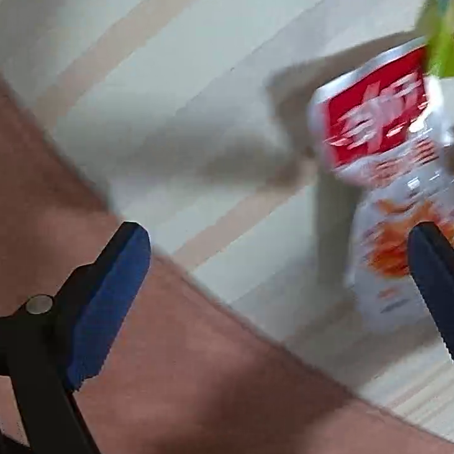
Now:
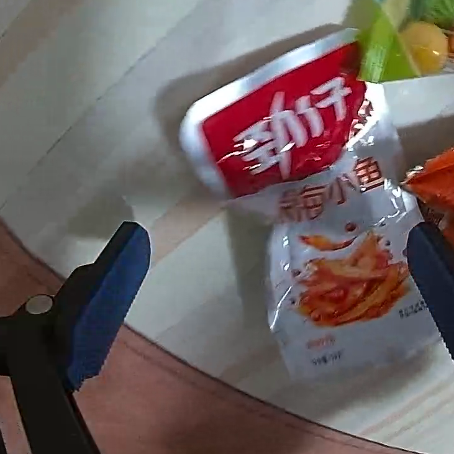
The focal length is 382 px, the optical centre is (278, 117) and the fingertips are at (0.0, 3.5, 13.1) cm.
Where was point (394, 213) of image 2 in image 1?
[442, 184]
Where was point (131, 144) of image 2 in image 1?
[246, 118]
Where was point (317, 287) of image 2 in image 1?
[385, 245]
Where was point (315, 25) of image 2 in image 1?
[393, 31]
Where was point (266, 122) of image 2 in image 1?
[364, 105]
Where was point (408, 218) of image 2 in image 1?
out of view
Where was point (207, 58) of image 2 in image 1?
[311, 52]
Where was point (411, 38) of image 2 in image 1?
out of view
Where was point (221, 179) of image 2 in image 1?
[331, 150]
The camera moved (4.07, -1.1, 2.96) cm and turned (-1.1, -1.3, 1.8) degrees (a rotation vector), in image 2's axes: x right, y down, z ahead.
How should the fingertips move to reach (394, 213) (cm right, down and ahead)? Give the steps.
Same point in image 1: (442, 184)
Lens distortion: too large to triangulate
Depth ~ 14.4 cm
Right of the camera ~ 4.6 cm
Down from the camera ~ 3.8 cm
Offset = (right, down, depth) - fingertips = (4.6, 3.8, 14.4) - (0.0, 3.5, 13.1) = (4.6, 0.3, 1.3) cm
Between the fingers? maybe
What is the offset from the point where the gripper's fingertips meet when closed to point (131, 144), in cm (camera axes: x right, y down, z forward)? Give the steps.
Same point in image 1: (246, 118)
Lens distortion: small
With the camera's turn undone = (246, 118) rotated by (1.1, 1.3, -1.8) degrees = (255, 112)
Parallax in x = 255 - 131 = 124 px
Pixels from centre = 255 - 278 = -23 px
Depth = (focal length * move right - pixels from centre * move ahead) / parallax = (382 * 4.07 - (-23) * 2.96) / 124 = (1554.74 - (-68.08)) / 124 = 1622.82 / 124 = 13.1 cm
Right of the camera ~ -5.3 cm
Down from the camera ~ 1.0 cm
Offset = (right, down, depth) - fingertips = (-5.3, 1.0, 13.1) - (0.0, 3.5, 13.1) = (-5.3, -2.5, 0.0) cm
Between the fingers? no
